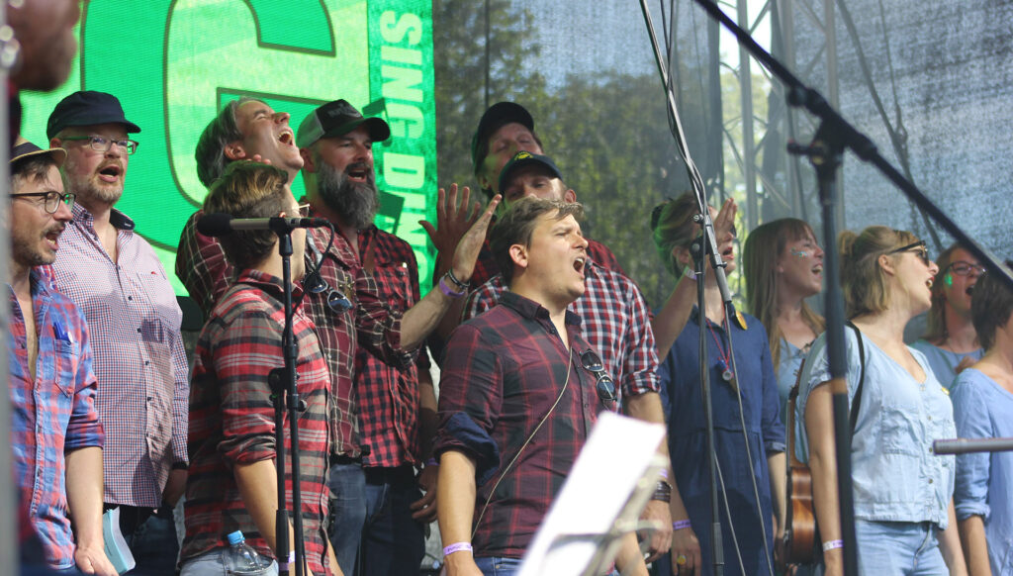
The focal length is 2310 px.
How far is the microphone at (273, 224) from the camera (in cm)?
607.8
